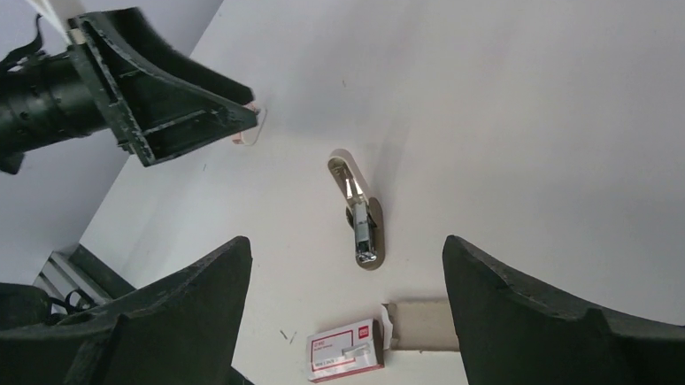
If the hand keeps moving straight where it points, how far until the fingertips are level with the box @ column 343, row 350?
0.8in
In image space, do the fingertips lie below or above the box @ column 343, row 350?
above
